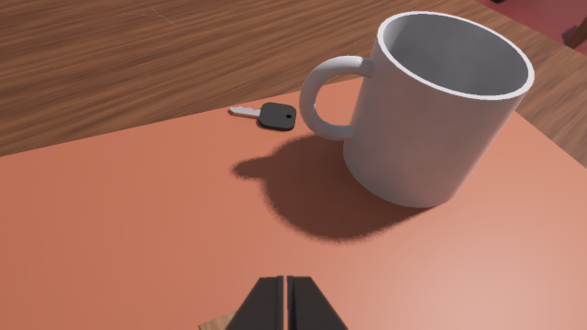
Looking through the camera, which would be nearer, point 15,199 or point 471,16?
point 15,199

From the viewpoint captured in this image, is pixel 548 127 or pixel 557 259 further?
pixel 548 127

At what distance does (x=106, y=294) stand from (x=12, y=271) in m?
0.047

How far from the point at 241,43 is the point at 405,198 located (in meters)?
0.202

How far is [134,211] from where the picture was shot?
0.221 metres

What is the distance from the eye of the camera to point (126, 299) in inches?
7.40

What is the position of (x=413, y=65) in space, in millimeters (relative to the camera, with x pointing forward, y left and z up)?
(266, -80, 67)

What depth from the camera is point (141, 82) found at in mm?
297

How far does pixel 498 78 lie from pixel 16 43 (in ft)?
1.146

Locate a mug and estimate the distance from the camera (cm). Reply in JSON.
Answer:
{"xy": [417, 117], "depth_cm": 20.1}

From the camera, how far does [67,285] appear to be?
0.620ft

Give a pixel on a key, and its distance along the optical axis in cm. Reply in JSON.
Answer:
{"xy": [271, 115], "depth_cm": 28.4}

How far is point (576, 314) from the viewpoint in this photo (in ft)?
0.695

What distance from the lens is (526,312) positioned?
0.209 metres

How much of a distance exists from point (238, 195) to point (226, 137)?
1.96 inches

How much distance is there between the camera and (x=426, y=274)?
217 millimetres

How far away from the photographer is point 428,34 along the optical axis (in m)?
0.249

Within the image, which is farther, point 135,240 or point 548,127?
point 548,127

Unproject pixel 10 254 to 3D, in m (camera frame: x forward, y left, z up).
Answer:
(0.196, 0.139, -0.044)
